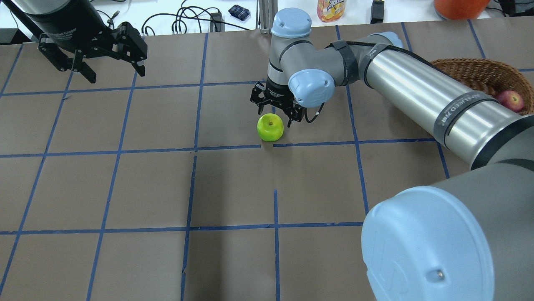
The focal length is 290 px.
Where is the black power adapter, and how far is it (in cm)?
(217, 21), 117.9 cm
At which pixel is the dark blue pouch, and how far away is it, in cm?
(241, 13), 121.0 cm
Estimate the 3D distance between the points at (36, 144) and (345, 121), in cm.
99.2
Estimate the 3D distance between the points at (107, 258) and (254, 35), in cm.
85.7
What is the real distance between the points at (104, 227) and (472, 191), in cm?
86.2
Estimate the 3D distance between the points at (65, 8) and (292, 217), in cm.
64.4
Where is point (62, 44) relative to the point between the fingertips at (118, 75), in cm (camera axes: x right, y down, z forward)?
-1.4, -1.0, -12.6
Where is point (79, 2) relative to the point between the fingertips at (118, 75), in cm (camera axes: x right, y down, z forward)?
2.8, -5.5, -15.5
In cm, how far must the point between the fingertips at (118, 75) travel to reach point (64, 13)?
16.9
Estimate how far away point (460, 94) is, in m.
0.36
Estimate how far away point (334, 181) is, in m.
0.83
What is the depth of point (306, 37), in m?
0.56
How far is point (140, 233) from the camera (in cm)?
79.7
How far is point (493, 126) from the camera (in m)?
0.32
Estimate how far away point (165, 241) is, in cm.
78.4
